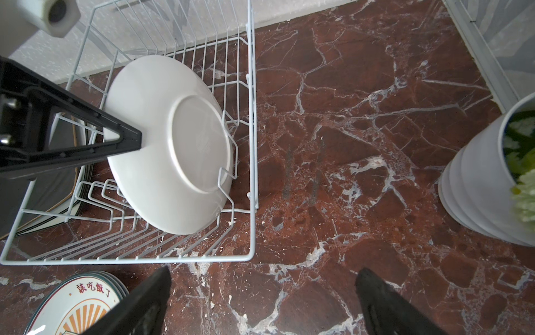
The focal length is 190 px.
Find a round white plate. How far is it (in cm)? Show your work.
Location: (160, 98)
Edges: (162, 56), (176, 233)
Size in pixels = √((176 - 162)² + (233 - 56)²) = 178 px
True size ≈ 18.3 cm
Distance = focal length × true size / size in pixels = 190 × 18.3 / 178 = 19.5 cm
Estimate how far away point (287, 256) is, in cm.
27.1
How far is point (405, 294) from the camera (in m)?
0.229
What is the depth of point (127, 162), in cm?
16.6
